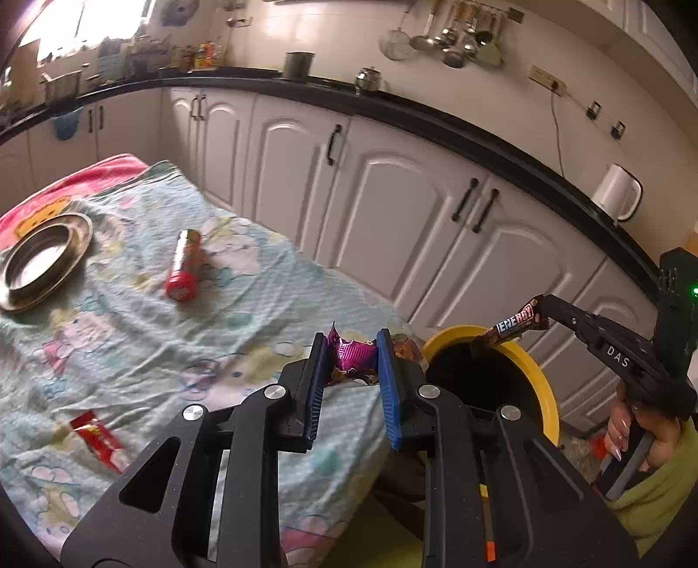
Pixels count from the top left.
the surface at column 467, row 234 distance to camera	0.65 meters
estimated depth of the surface at column 252, row 130	0.83 meters
larger camera distance the surface at column 280, row 441 or the surface at column 395, row 160	The surface at column 395, row 160
